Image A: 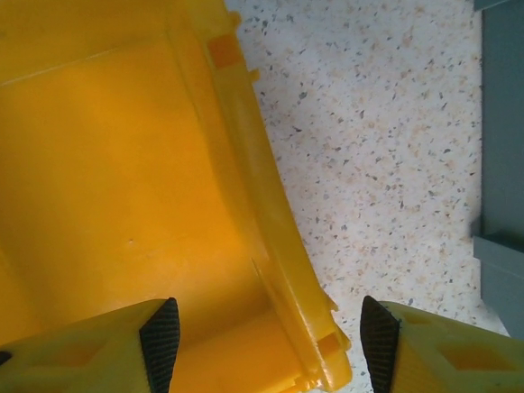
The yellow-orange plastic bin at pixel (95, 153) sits fifteen centimetres from the camera.
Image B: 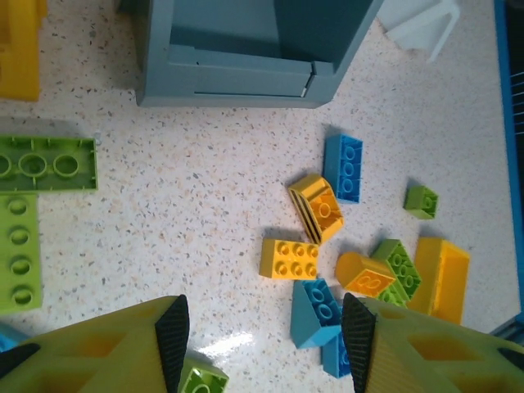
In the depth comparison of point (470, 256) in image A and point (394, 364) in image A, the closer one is point (394, 364) in image A.
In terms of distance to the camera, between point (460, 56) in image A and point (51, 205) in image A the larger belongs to point (460, 56) in image A.
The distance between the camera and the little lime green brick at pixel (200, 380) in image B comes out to twenty-two centimetres.
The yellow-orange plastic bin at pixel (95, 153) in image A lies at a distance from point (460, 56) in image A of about nineteen centimetres.
